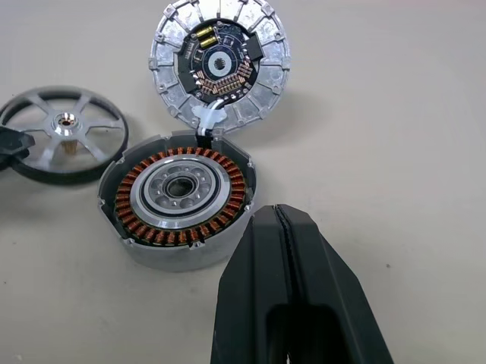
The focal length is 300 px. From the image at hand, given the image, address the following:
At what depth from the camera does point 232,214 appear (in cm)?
16.8

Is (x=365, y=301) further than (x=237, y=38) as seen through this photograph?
No

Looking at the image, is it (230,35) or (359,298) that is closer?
(359,298)

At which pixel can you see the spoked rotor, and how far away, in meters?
(64, 134), 0.204 meters

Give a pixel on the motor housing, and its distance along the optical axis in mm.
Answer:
[179,198], 174 mm

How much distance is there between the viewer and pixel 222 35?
0.639ft

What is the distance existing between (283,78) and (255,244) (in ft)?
0.489

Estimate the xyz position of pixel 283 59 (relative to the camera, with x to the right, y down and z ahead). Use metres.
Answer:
(0.028, -0.078, 0.191)

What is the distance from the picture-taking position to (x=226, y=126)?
0.204 m

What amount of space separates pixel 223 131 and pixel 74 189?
0.112m

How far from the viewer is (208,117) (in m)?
0.202

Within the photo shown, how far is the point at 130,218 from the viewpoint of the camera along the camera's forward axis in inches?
6.56

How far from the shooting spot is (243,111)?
0.660 feet

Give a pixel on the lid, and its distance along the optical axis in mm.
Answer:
(221, 61), 198 mm

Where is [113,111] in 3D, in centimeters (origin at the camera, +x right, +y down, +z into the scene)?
(-9.8, -5.5, 23.4)

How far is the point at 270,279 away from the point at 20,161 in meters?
0.198

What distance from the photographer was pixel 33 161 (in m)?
0.196

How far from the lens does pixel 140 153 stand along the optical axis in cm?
19.9

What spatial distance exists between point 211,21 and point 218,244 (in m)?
0.141
